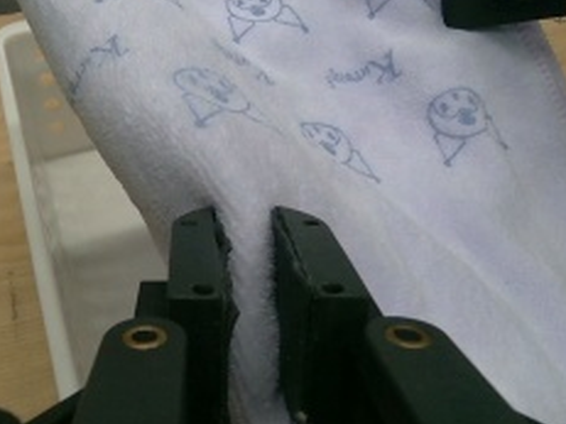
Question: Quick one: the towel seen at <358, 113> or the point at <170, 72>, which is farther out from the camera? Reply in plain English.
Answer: It would be the towel seen at <358, 113>.

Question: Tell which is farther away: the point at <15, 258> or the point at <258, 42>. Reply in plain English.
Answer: Farther: the point at <15, 258>

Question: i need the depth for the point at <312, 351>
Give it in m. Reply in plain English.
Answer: Its depth is about 0.08 m.

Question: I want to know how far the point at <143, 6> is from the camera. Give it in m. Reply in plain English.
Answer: It's roughly 0.14 m from the lens.

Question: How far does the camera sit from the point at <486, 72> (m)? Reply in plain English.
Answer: It's 0.20 m away.

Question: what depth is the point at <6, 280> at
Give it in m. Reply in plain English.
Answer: The camera is 0.25 m from the point at <6, 280>.

